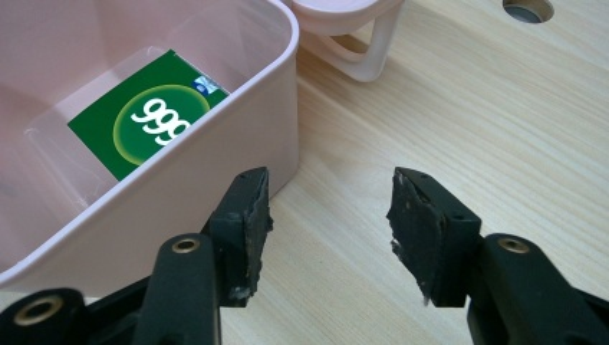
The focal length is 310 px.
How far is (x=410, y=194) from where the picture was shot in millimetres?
88

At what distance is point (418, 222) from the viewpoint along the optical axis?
83 mm

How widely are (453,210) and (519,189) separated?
0.668ft

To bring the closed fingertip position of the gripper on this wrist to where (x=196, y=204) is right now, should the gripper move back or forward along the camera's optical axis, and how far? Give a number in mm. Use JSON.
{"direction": "forward", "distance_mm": 31}

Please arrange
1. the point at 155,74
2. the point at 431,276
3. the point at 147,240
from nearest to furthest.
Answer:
the point at 431,276, the point at 147,240, the point at 155,74

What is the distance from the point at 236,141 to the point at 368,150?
0.14 metres

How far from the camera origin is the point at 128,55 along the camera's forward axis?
0.956 ft

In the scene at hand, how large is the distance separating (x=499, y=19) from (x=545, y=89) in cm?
9.1

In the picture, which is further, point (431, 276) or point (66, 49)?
point (66, 49)

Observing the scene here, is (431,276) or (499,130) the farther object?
(499,130)

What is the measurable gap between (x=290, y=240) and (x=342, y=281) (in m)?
0.04

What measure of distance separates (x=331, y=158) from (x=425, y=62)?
0.14 m

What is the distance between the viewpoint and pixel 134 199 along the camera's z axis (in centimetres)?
10.9

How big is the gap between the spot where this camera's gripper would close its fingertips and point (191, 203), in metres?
0.07

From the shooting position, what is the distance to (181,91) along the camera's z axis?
0.18 m

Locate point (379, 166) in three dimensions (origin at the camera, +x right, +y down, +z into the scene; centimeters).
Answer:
(5.9, -0.5, 24.4)

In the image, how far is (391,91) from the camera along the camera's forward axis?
0.28 meters

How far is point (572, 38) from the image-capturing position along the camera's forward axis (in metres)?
0.30

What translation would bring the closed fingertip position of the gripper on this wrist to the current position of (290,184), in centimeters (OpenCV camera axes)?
(-1.9, 0.3, 12.6)

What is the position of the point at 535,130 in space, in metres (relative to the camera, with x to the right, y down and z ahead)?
(0.190, -0.034, 0.254)

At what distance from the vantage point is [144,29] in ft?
0.94

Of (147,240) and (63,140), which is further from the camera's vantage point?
(63,140)

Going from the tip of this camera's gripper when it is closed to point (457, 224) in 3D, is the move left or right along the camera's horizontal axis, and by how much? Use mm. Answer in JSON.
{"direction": "right", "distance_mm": 25}

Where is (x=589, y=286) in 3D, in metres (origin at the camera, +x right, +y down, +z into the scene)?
(0.186, 0.075, 0.203)

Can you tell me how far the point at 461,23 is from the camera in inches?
12.18

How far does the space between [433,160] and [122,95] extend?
0.22 m

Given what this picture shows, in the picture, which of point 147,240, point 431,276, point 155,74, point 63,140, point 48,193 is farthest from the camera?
point 63,140
